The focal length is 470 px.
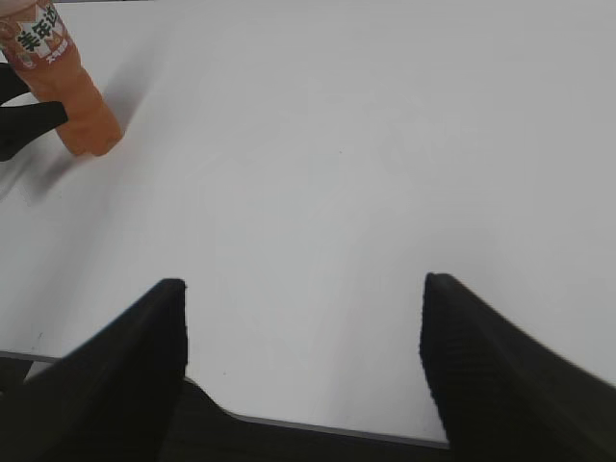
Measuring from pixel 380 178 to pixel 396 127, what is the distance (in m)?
0.070

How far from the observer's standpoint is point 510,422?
7.4 cm

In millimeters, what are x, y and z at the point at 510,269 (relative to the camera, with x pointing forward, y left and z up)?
(378, -159, -45)

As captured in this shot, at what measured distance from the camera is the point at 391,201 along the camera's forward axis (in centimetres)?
43.0

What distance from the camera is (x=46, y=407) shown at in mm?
68

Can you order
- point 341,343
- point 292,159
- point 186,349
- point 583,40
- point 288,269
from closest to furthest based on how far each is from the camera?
point 186,349 < point 341,343 < point 288,269 < point 292,159 < point 583,40

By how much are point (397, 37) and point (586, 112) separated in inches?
8.91

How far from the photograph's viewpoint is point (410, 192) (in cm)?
43.4

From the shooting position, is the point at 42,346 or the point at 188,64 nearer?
the point at 42,346

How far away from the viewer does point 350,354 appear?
34.9 centimetres

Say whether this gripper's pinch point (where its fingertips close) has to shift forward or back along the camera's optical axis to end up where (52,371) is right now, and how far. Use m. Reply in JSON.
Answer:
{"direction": "back", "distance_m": 0.042}

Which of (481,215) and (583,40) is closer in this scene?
(481,215)

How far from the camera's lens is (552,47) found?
0.533m

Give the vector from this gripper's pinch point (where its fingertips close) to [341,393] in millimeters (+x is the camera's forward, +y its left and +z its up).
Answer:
(212, -23, -101)

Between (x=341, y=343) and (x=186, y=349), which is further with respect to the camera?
(x=341, y=343)

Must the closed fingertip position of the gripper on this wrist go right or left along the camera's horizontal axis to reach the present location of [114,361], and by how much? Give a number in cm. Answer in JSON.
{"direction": "left", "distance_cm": 3.2}

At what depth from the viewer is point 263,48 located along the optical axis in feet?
1.921

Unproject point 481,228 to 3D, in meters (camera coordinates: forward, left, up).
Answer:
(0.403, -0.146, -0.013)

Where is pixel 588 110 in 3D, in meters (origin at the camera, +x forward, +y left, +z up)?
(0.472, -0.276, 0.102)

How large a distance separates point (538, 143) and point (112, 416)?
0.461 metres

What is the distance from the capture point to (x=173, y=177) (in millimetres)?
472

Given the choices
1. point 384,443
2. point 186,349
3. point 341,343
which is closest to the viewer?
point 186,349

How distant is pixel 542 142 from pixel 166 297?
0.439 metres

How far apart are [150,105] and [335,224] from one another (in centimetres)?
27.2

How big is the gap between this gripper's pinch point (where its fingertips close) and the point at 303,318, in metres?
0.256

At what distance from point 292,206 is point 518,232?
19.6 cm

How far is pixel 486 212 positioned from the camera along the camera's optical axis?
412 millimetres
